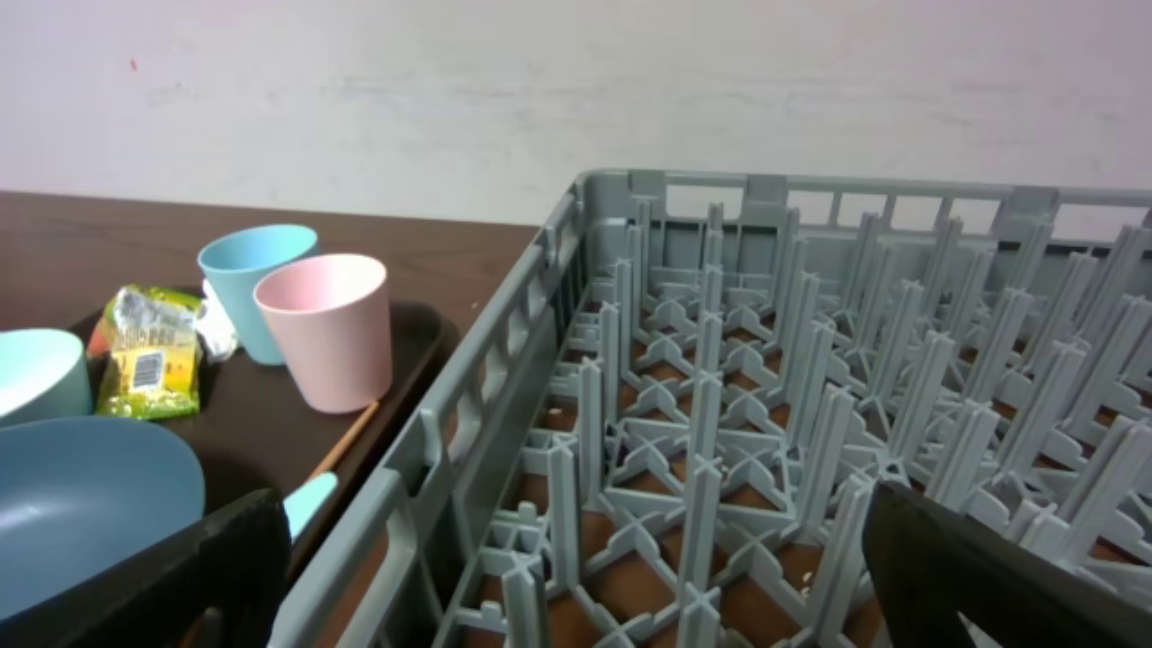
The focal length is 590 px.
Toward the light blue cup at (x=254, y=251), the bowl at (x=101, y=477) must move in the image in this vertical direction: up.
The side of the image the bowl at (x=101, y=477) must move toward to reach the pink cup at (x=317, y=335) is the right.
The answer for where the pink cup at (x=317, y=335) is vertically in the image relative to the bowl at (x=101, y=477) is up.
